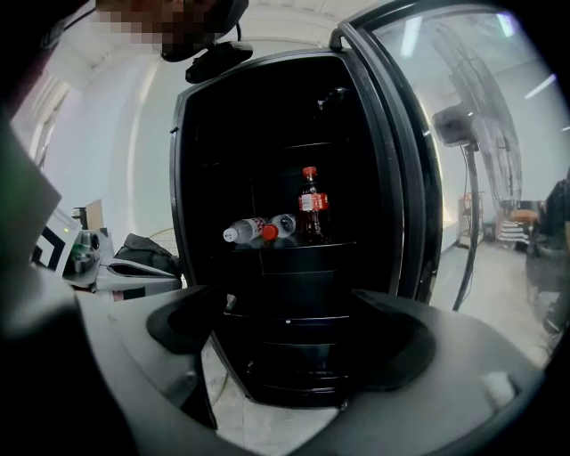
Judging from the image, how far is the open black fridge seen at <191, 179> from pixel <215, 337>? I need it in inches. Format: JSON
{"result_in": 14.9}
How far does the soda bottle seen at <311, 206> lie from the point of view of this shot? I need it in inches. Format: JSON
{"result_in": 10.7}
